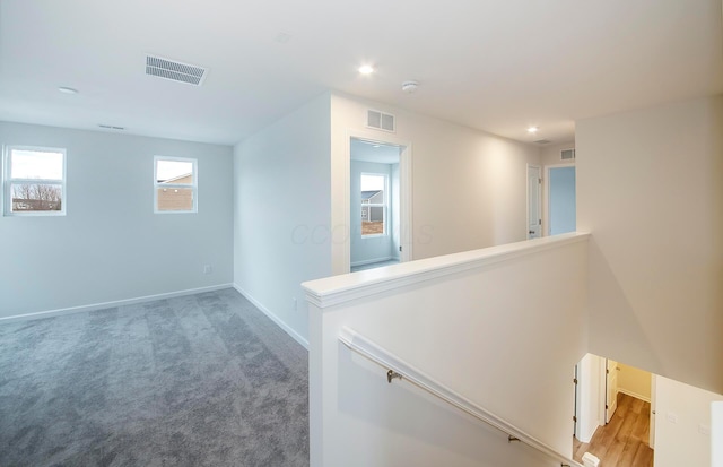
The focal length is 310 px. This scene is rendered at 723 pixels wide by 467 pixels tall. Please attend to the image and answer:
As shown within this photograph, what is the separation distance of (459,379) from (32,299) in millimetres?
5776

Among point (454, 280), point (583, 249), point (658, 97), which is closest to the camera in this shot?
point (454, 280)

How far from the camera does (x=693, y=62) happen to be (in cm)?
247

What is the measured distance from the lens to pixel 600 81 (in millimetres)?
2863

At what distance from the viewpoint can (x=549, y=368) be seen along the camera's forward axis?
3.18 metres

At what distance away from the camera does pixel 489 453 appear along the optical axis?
2.30 m

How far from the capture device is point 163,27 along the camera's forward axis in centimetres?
202

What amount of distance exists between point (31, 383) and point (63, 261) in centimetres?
244

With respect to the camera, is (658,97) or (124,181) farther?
(124,181)

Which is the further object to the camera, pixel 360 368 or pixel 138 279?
pixel 138 279

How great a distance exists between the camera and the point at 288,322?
392 cm

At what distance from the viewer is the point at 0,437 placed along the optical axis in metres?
2.12

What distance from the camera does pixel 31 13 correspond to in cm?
186

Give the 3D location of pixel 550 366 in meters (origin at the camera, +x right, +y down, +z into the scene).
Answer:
(1.97, 1.39, 3.20)

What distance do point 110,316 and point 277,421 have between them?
3730 mm

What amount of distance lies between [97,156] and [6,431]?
390 cm

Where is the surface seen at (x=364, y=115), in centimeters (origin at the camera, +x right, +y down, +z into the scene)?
(3, -125, 326)

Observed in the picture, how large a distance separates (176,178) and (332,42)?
4.44m

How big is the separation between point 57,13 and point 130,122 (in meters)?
2.69

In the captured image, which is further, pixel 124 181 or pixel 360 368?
pixel 124 181

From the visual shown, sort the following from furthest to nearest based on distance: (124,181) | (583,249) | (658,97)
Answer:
1. (124,181)
2. (583,249)
3. (658,97)

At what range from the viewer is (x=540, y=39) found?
215 centimetres

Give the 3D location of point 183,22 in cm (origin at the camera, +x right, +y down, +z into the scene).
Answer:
(-113, -135, 196)
